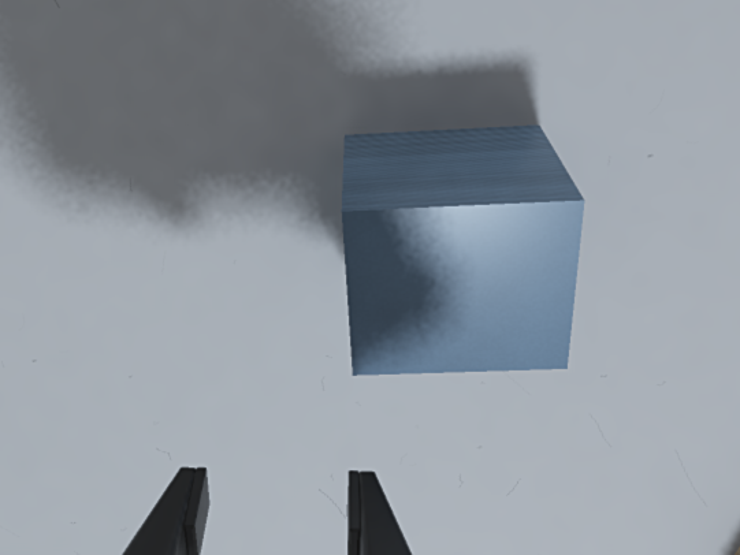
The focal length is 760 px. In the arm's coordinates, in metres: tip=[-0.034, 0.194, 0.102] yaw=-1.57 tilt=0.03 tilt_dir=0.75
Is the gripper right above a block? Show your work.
Block: pixel (458, 250)
Spot straight below the gripper: (300, 292)
Gap right in the image ~ 0.035 m
Gap up in the image ~ 0.039 m
Image right, in the arm's axes = (cos(yaw), sin(yaw)) = (cos(-1.57), sin(-1.57)) = (0.001, -1.000)
Image up, in the arm's axes = (-sin(yaw), cos(yaw)) = (1.000, 0.001)
Move = gap right * image right + gap up * image up = 0.035 * (0.001, -1.000) + 0.039 * (1.000, 0.001) = (0.039, -0.035) m
New position = tip + move = (-0.034, 0.194) + (0.039, -0.035) = (0.005, 0.159) m
Distance to move = sqrt(0.039**2 + (-0.035)**2) = 0.052 m
Lined up (within 0.02 m)? 0.052 >= 0.02, so no
